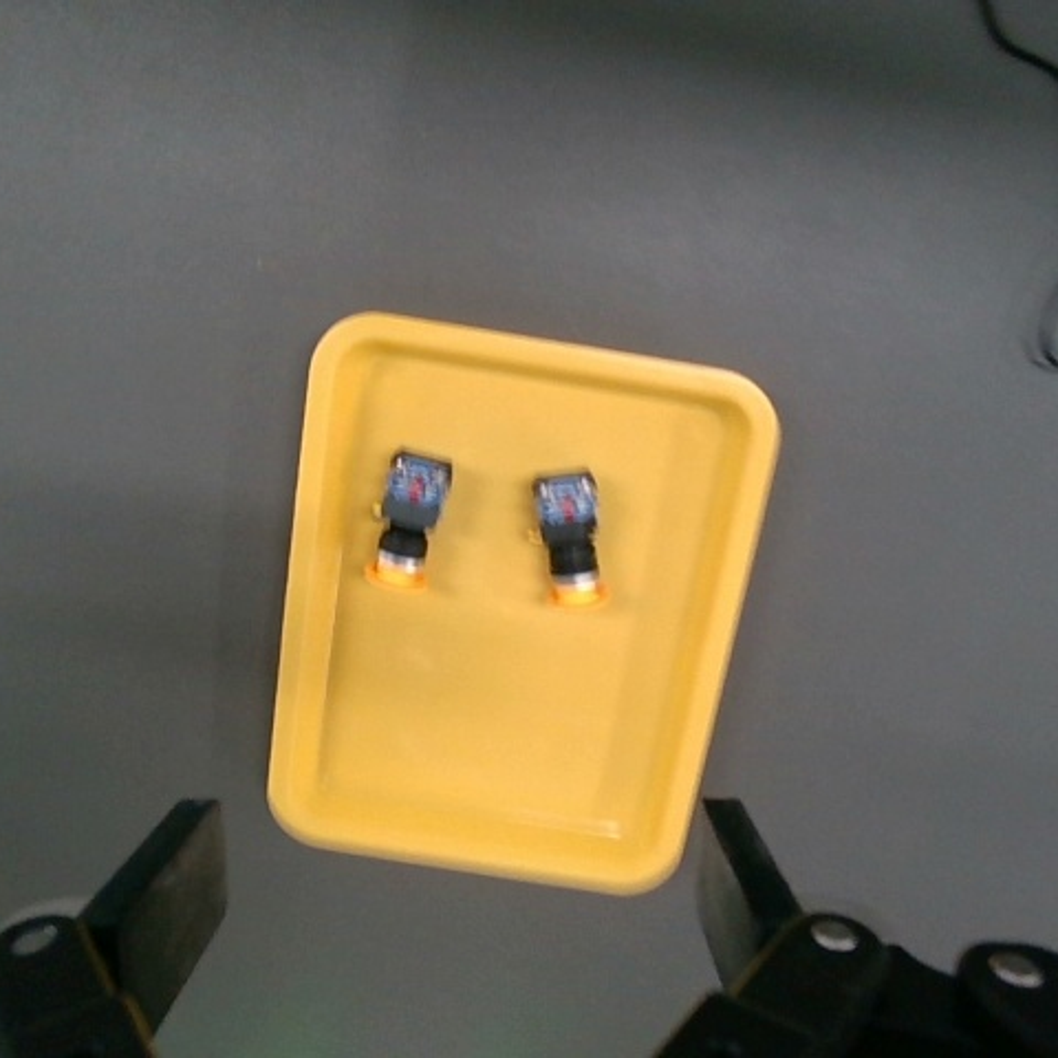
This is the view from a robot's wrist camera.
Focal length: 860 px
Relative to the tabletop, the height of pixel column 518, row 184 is 0 mm.
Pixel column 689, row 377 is 28 mm above the tabletop.
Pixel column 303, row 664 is 23 mm above the tabletop.
